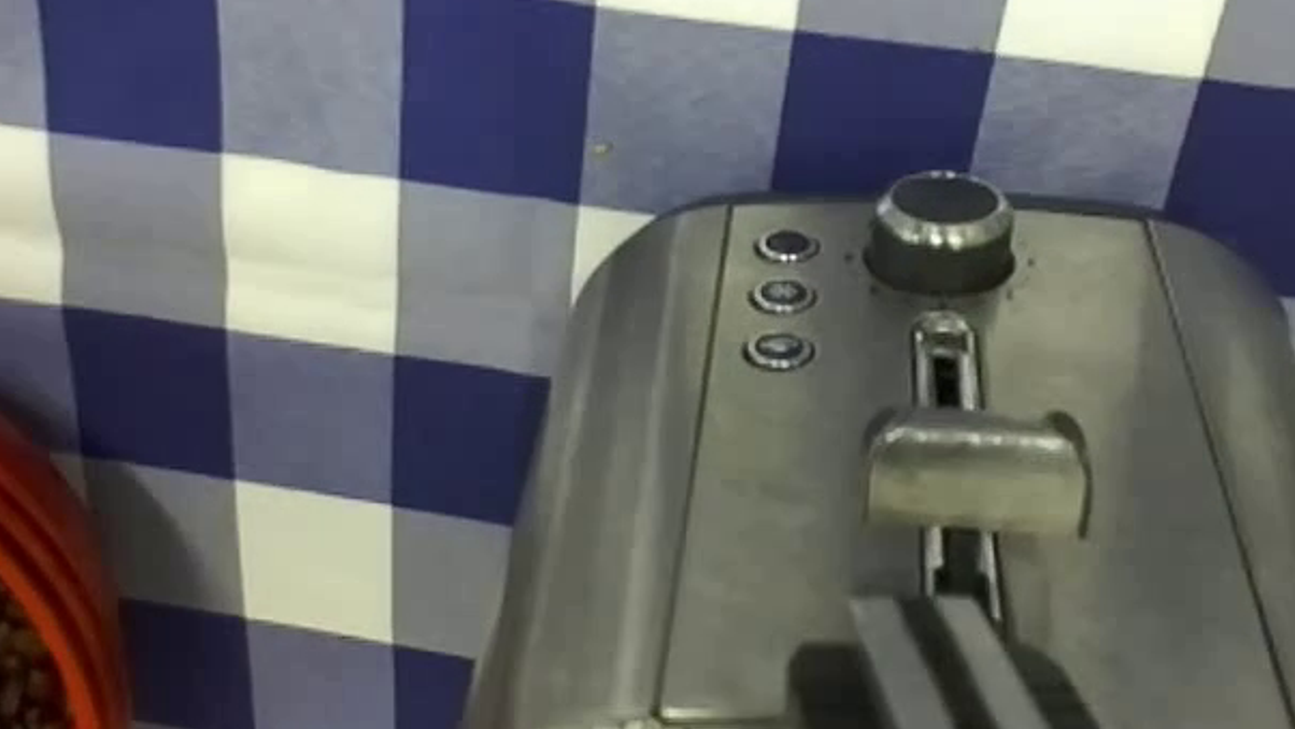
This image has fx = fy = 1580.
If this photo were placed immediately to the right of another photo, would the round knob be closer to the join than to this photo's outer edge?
no
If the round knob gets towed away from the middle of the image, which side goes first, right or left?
right
